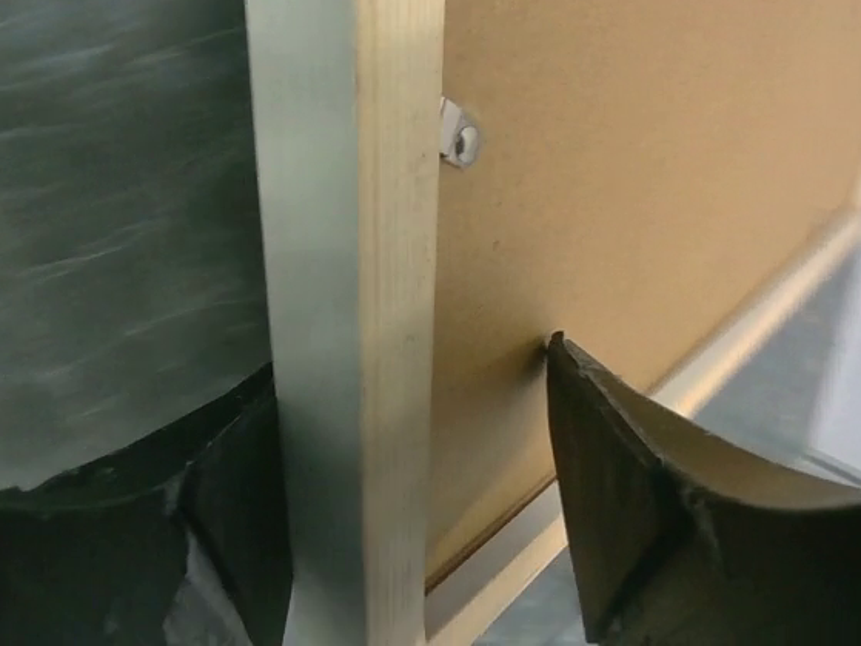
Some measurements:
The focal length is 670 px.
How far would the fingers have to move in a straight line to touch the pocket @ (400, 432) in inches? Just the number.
Not in frame
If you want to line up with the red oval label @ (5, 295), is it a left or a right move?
Can't see any red oval label
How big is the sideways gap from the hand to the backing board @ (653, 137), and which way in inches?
2.3 right
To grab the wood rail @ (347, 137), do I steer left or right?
left
